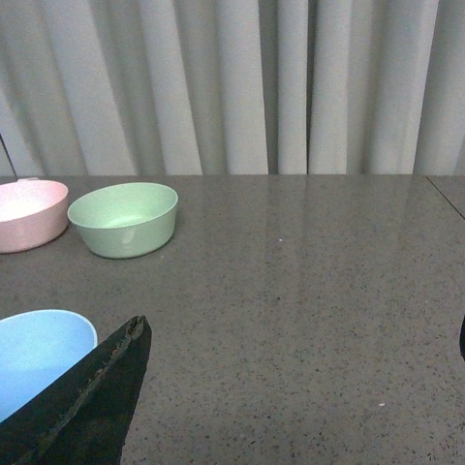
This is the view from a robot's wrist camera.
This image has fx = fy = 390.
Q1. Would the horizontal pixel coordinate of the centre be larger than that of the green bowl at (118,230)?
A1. Yes.

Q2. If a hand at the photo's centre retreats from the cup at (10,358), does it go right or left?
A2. Right.

